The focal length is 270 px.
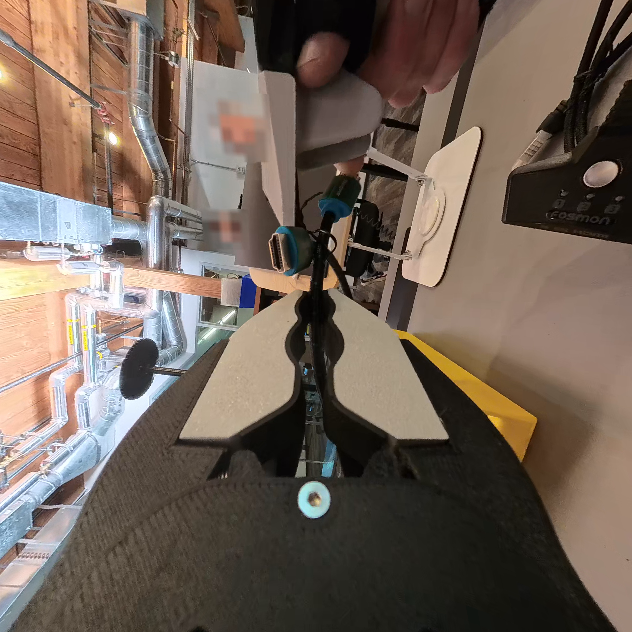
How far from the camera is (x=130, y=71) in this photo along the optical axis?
8.395 feet

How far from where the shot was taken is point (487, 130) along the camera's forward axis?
34.5 centimetres

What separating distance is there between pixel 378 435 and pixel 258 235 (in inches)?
20.94

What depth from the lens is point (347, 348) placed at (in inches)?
3.53

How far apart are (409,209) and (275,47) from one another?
0.534 m

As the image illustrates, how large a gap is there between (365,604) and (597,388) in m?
0.241

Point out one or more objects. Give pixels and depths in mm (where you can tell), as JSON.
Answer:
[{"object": "blue collar", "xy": [290, 249], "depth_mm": 118}, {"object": "black switch", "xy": [574, 191], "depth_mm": 171}, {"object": "black HDMI cable", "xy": [316, 328]}]

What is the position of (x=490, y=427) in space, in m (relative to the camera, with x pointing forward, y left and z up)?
(0.066, -0.043, -0.028)

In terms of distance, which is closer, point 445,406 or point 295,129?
point 445,406

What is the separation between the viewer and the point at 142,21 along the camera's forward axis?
247.8 centimetres

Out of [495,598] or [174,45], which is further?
[174,45]

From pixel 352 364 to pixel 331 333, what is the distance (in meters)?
0.021

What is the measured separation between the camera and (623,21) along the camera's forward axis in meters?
0.185

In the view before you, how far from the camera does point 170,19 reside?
10.354ft

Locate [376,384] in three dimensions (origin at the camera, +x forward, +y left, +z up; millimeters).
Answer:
(77, -18, -20)

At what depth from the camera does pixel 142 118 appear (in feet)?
8.801

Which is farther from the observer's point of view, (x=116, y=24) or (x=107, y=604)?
(x=116, y=24)

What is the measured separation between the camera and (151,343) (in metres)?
1.846
